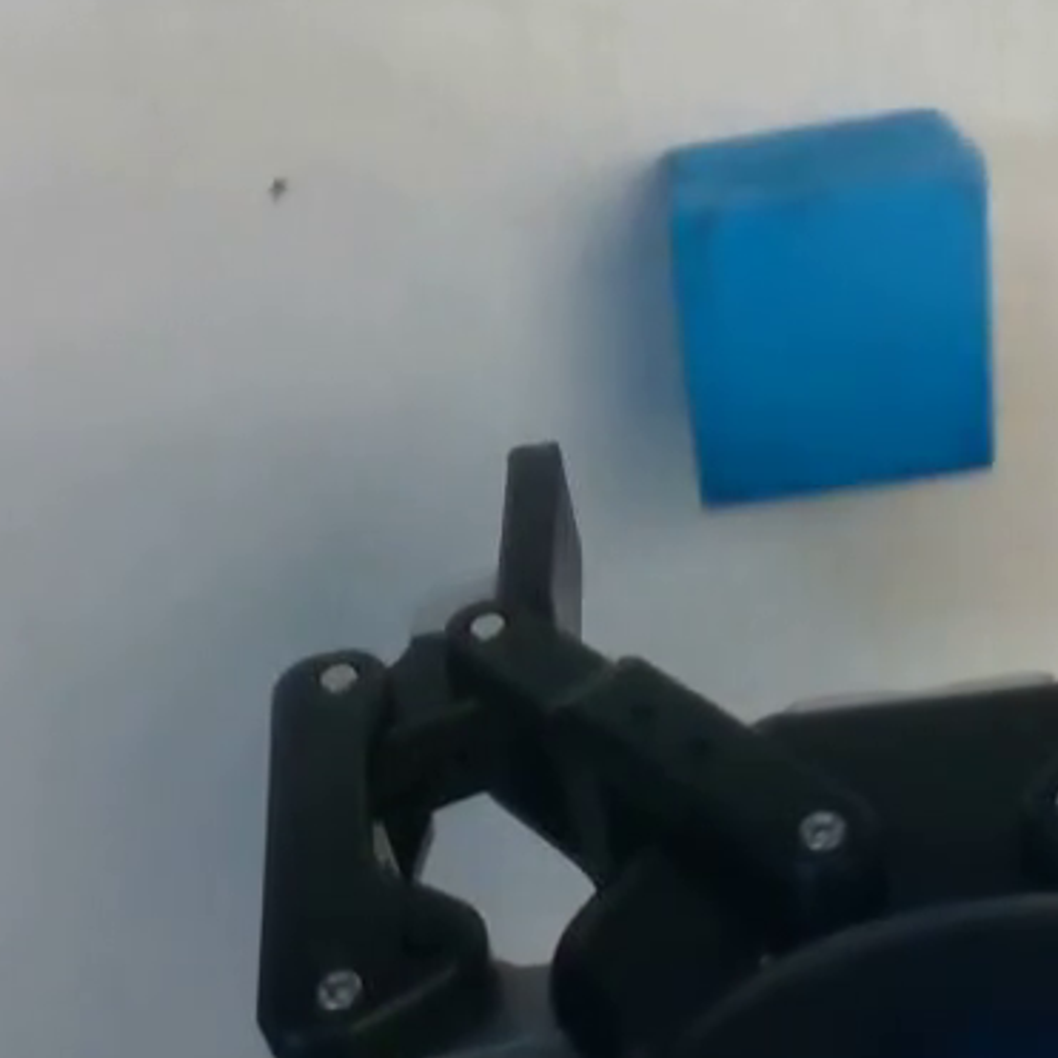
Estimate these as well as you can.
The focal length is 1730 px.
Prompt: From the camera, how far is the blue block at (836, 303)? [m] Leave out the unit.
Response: 0.275

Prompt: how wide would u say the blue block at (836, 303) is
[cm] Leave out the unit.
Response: 5.0

